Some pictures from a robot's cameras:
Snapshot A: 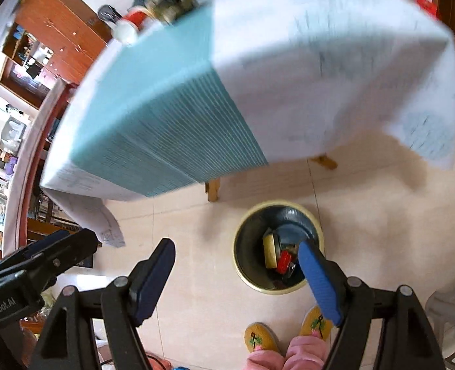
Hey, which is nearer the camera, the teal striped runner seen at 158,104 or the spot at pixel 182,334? The teal striped runner seen at 158,104.
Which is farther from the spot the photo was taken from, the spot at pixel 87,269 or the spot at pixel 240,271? The spot at pixel 87,269.
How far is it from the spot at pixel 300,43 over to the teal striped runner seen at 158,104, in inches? Around 5in.
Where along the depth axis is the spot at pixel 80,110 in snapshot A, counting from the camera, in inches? Around 10in.
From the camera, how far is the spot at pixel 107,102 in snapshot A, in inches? Around 7in.
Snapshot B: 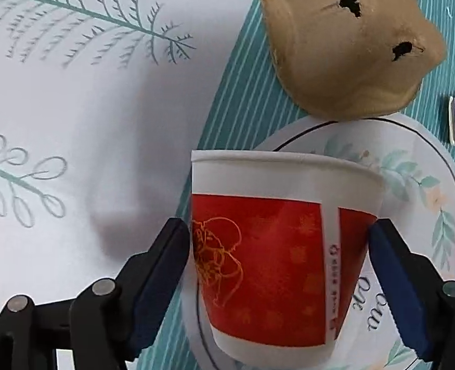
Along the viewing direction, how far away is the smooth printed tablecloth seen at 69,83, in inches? Around 5in.
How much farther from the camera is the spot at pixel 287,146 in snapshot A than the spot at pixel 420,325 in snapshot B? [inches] 6in.
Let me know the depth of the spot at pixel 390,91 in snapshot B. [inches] Around 5in.
